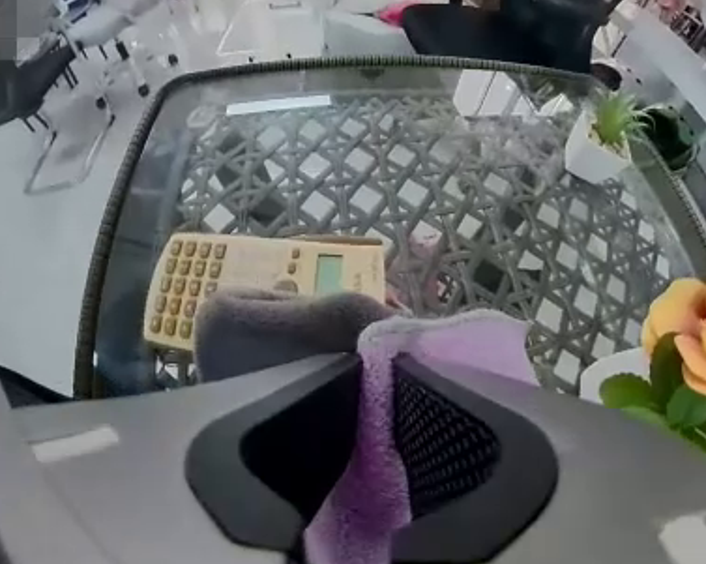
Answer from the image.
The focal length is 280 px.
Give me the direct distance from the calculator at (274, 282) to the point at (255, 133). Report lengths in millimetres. Approximately 159 millimeters.
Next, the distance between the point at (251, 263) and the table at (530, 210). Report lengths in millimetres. Approximately 231 millimeters.
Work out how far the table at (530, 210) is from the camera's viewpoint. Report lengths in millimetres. Approximately 217 millimeters.
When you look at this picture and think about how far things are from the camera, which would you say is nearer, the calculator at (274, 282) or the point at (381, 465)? The point at (381, 465).
